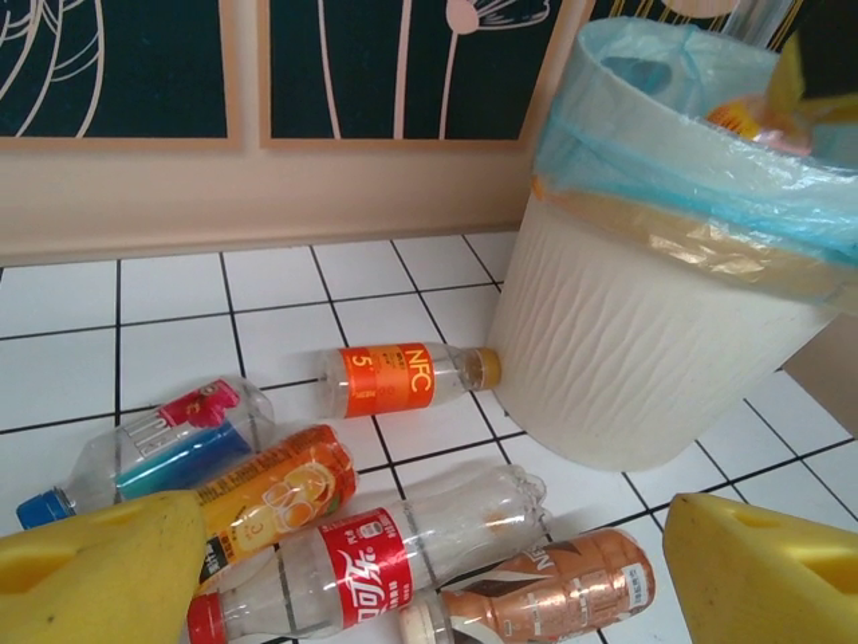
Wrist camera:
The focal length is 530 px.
The red cap at (204, 611) doesn't move. Which way, right or left, does the red label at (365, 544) need to travel in the image to reach it?
(A) left (B) right
=> A
Would a finger opening of 2.1 centimetres be wide enough for the red label?
(A) No (B) Yes
=> A
